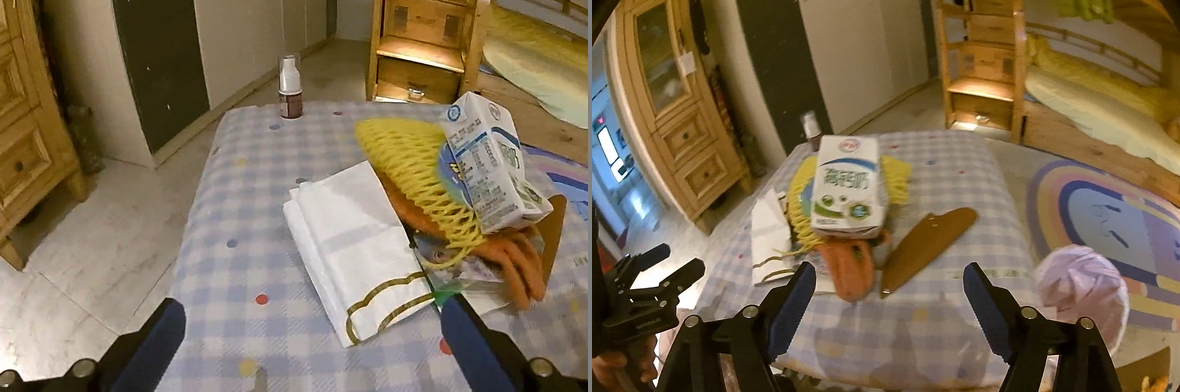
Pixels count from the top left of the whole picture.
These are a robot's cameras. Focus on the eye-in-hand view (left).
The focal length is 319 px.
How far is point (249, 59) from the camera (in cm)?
146.2
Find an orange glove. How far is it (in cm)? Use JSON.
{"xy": [516, 264], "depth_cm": 20.3}
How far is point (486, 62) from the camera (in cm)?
109.5
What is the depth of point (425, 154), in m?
0.237
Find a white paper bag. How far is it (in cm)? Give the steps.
Location: (355, 248)
Endpoints: (323, 179), (389, 325)
Apparent span = √((389 − 323)² + (325 − 179)²) = 160 px
Actual span ≈ 11.8 cm
Distance = focal length × actual span ÷ apparent span = 319 × 11.8 ÷ 160 = 23.5 cm
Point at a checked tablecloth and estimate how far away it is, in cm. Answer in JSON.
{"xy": [262, 269], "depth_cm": 25.3}
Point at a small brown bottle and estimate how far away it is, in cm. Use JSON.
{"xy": [289, 88], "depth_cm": 41.1}
